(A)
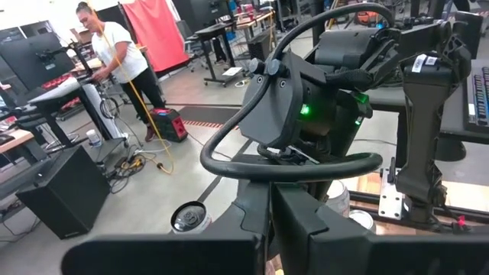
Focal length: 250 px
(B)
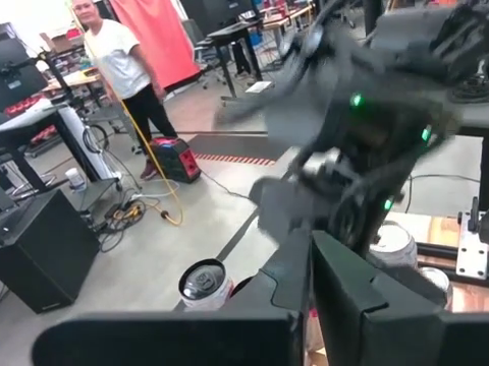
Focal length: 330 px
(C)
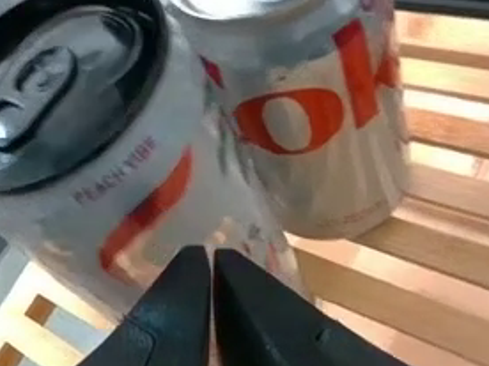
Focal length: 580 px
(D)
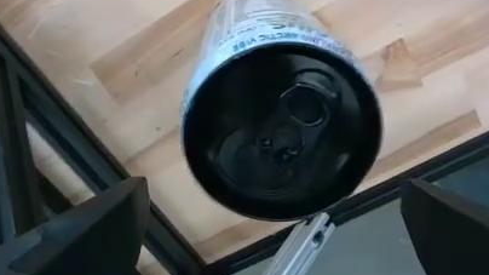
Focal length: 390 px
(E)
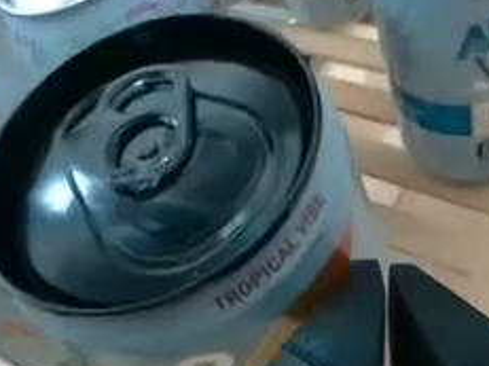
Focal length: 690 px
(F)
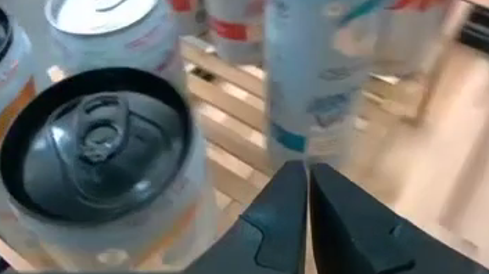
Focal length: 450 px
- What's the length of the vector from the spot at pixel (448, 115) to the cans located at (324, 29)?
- around 0.40 m
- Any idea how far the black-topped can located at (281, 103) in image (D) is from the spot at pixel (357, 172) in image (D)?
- around 0.03 m
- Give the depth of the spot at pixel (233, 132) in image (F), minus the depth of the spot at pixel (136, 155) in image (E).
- 0.21 m
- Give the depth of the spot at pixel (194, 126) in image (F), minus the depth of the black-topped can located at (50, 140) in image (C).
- 0.03 m
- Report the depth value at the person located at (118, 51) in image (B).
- around 2.65 m
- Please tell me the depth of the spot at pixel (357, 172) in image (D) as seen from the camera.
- around 0.11 m
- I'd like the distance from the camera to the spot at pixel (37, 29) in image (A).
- around 4.49 m
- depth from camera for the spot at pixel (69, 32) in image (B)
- around 5.31 m
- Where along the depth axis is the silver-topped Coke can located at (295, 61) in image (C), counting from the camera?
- around 0.15 m
